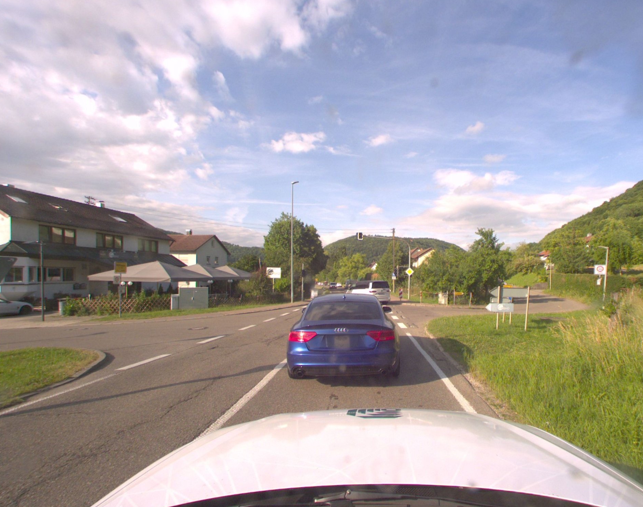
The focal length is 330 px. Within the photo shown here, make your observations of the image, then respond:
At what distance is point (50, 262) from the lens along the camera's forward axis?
101 feet

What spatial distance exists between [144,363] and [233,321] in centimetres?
925

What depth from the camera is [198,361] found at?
7.35 m

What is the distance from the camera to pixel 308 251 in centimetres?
7065

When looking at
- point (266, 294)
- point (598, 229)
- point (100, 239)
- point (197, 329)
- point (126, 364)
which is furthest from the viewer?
point (598, 229)

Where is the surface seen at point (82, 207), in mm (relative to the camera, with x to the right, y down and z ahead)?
(-24100, -4449, 38852)

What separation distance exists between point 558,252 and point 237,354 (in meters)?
62.3

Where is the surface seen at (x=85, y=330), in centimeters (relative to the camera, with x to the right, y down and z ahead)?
(-1056, 357, 1667)

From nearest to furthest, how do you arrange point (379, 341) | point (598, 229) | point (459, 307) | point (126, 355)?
1. point (379, 341)
2. point (126, 355)
3. point (459, 307)
4. point (598, 229)

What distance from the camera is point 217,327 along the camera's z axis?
47.4 ft

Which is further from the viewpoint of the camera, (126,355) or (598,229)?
(598,229)

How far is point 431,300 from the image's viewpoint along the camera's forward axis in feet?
97.4

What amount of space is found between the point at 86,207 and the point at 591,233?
85027mm

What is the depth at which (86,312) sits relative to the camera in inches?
947

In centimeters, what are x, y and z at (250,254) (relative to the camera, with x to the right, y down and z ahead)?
(-1035, 36, 5293)

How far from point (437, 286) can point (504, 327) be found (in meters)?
15.7

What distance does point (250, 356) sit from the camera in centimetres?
749

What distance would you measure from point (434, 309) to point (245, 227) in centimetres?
3198

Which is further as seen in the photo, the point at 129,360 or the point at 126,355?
the point at 126,355

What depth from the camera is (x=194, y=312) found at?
21.8m

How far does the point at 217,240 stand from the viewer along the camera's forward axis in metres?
56.9

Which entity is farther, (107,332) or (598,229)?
(598,229)

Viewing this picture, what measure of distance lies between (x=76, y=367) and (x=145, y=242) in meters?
36.2
